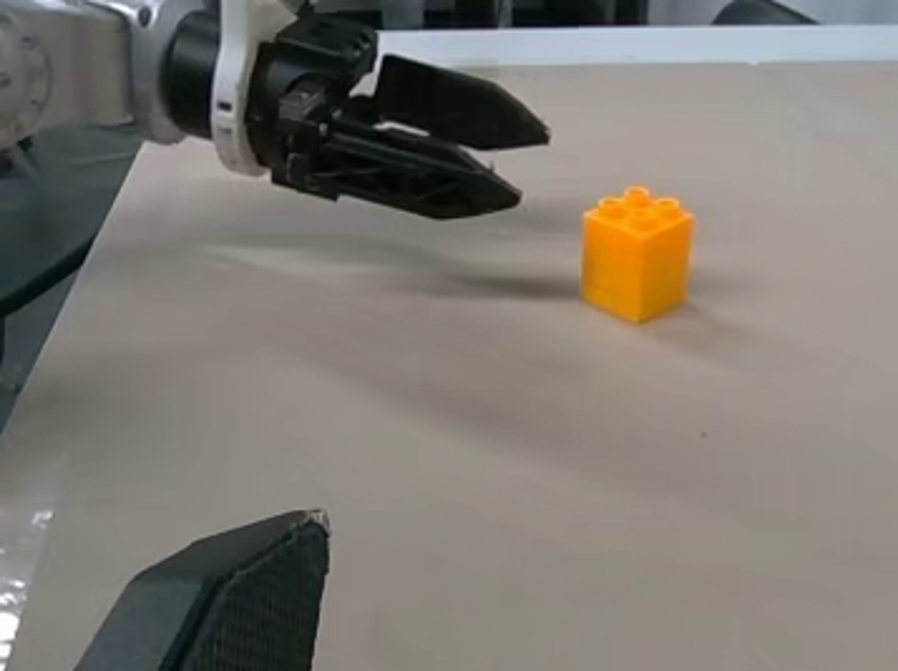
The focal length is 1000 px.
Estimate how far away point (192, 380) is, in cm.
34.4
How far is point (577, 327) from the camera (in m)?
0.381
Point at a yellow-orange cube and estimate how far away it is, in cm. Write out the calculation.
Location: (635, 255)
Edge pixels: (631, 323), (642, 187)
Apparent span = √((642 - 631)² + (323 - 187)²) = 136 px
Physical span ≈ 5.1 cm
Distance = focal length × physical span / apparent span = 1000 × 5.1 / 136 = 37.5 cm
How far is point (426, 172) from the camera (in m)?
0.365
